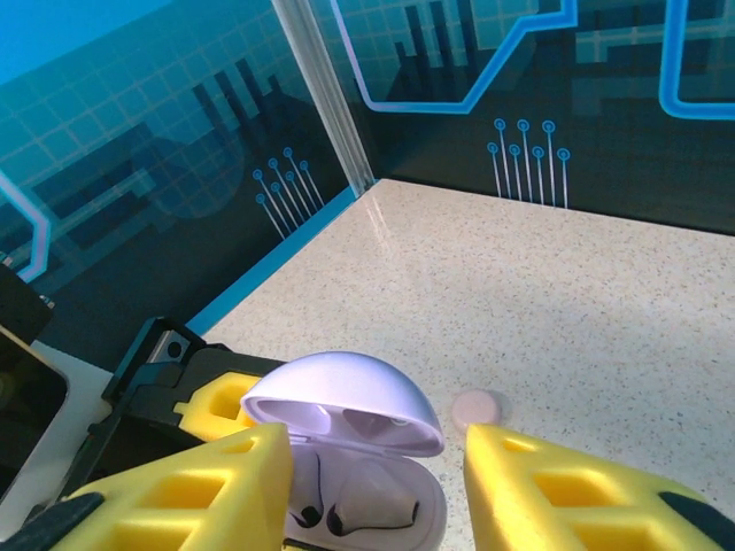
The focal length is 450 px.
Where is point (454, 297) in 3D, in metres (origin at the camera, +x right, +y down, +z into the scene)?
(0.113, 0.024, 0.596)

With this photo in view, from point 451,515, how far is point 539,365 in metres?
0.18

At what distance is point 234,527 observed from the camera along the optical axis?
0.06 m

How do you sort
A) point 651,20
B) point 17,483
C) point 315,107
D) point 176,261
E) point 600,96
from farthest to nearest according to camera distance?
point 315,107 > point 176,261 > point 600,96 > point 651,20 > point 17,483

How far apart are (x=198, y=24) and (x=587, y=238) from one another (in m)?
0.64

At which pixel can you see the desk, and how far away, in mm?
(597, 299), 518 mm

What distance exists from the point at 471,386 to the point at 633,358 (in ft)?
0.54

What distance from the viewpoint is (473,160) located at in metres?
0.72

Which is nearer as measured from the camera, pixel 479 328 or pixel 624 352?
pixel 624 352

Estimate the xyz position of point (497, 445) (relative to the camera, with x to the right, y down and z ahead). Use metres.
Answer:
(0.022, 0.029, 0.078)

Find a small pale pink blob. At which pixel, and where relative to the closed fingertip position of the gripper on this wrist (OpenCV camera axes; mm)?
(477,409), offset (106, 94, 352)

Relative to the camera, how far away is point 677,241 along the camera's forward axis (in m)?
0.54

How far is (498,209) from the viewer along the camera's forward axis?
2.311 feet

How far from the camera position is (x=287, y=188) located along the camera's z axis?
84.9 centimetres

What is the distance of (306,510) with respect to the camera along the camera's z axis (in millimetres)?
108

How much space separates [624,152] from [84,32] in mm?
702

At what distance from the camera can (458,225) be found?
706 mm

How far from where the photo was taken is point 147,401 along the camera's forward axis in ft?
0.44

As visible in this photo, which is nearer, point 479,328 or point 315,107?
point 479,328
